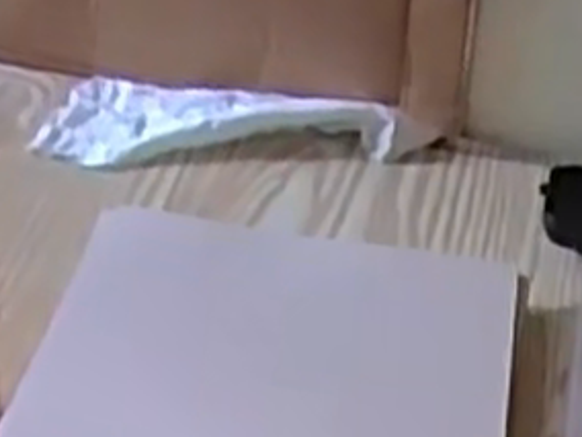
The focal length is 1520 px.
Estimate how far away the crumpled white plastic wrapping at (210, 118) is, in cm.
79.7
